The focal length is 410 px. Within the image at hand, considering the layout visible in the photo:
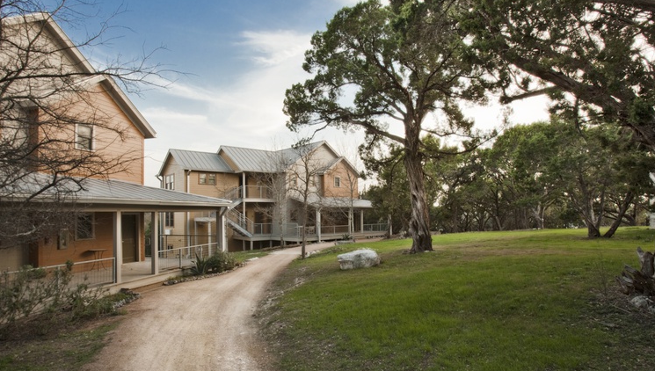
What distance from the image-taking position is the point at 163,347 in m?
7.75

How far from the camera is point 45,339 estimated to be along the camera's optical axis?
855 centimetres

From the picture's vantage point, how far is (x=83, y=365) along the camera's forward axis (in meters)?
6.95

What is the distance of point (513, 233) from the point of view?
1002 inches

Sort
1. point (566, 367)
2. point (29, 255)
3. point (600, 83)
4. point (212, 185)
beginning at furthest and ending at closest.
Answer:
1. point (212, 185)
2. point (29, 255)
3. point (600, 83)
4. point (566, 367)

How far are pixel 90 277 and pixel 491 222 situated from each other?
3736 centimetres

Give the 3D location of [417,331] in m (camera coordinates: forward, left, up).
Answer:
(7.09, -1.56, -2.55)

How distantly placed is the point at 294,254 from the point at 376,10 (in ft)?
45.7

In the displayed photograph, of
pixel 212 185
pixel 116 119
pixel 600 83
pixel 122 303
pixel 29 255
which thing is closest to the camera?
pixel 600 83

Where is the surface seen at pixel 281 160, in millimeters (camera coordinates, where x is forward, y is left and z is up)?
(28574, 3227, 1774)

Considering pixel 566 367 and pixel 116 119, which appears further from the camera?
pixel 116 119

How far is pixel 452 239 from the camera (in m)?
23.4

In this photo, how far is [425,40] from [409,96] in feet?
13.1

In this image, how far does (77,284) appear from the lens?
36.3 ft

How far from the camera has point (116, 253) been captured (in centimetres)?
1277

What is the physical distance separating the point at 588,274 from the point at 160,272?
535 inches

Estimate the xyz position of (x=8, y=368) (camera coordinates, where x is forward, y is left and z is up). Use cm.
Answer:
(682, 535, -307)

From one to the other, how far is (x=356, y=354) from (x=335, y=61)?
11.2 m

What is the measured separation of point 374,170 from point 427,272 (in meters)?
8.70

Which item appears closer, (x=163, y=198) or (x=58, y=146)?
(x=58, y=146)

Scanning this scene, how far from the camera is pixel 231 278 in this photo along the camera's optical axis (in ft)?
50.2

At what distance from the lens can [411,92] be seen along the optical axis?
1611cm

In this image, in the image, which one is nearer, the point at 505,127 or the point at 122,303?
the point at 122,303
